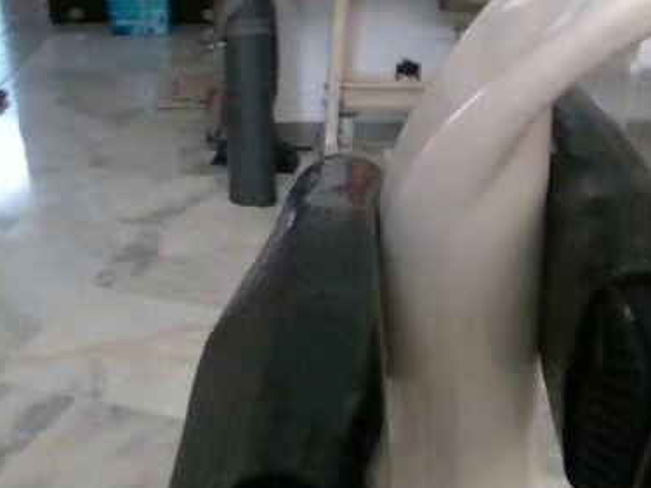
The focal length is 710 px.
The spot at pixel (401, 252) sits 76 millimetres from the camera.
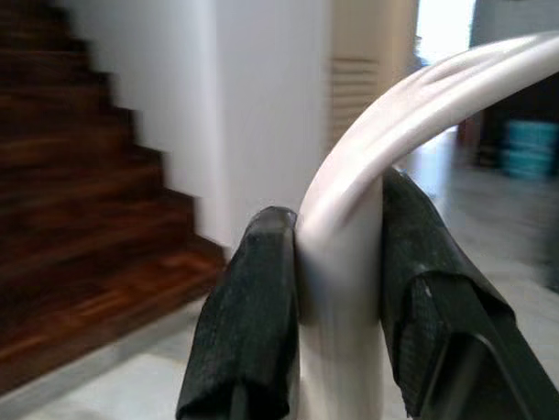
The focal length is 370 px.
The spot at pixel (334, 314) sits 80 millimetres from the camera.
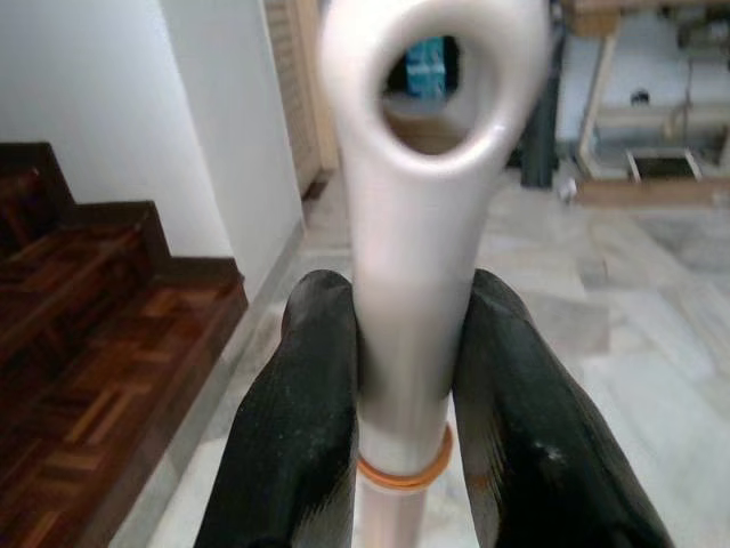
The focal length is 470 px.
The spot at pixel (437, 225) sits 66 millimetres from the camera.
